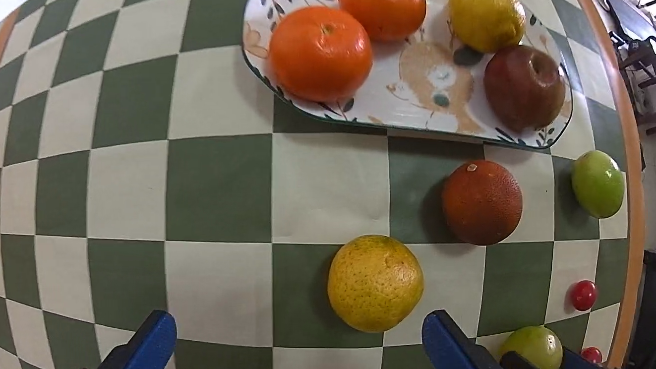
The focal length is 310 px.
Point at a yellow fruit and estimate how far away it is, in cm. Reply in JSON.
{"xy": [376, 281], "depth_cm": 14.8}
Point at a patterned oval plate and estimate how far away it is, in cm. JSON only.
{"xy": [423, 82], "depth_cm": 18.7}
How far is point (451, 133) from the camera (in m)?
0.17
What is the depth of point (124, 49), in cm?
20.4
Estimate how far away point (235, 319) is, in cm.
20.2
